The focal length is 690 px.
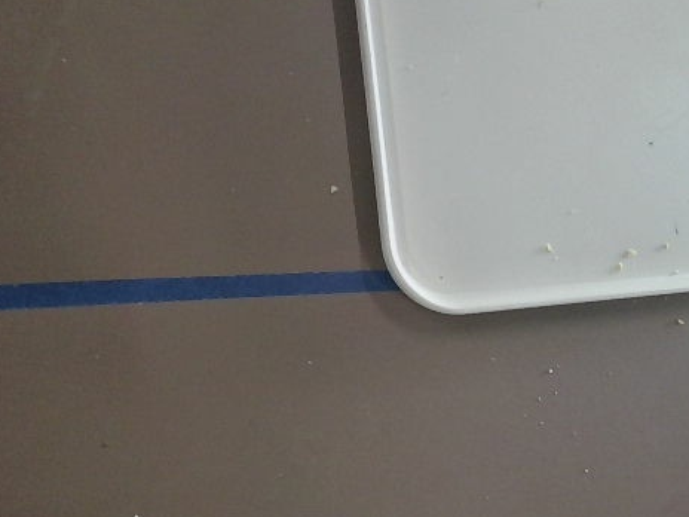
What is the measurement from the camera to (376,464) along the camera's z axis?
11.64 inches

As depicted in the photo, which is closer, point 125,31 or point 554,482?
point 125,31

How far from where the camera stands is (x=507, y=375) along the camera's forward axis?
0.32 meters

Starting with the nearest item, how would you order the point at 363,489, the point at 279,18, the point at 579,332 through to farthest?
the point at 363,489 < the point at 279,18 < the point at 579,332

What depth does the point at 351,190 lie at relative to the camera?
0.31 metres

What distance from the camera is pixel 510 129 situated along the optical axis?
1.109 ft

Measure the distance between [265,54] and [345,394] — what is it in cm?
15.3

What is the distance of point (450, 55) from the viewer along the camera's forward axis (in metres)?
0.34

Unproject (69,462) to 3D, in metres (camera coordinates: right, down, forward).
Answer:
(-0.104, 0.078, 0.263)

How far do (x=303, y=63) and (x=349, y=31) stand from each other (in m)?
0.03

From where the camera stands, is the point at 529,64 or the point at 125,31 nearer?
the point at 125,31

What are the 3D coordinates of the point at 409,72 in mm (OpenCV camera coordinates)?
(30, -87, 327)

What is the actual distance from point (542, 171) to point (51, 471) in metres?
0.26

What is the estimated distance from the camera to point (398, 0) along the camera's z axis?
0.33m

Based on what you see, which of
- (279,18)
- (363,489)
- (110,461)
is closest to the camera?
(110,461)

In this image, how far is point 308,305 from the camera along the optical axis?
0.30m

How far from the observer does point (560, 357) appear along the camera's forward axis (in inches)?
12.98

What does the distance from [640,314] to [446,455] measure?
5.06 inches

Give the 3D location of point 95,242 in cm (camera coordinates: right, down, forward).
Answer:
(-9.8, -0.6, 27.7)

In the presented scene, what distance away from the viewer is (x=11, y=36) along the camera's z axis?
0.924ft

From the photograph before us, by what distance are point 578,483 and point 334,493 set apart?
4.75 inches

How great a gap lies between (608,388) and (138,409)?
8.67 inches

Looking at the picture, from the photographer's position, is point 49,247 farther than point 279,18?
No
